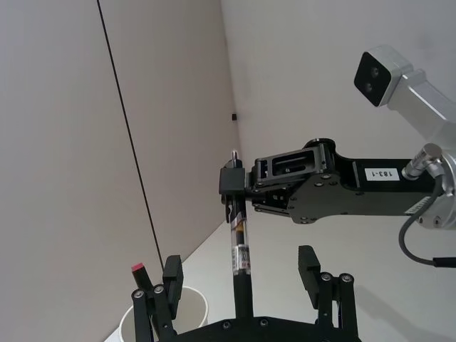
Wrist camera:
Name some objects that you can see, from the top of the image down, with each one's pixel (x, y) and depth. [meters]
black marker: [140, 273]; 0.299 m
white cup: [193, 308]; 0.304 m

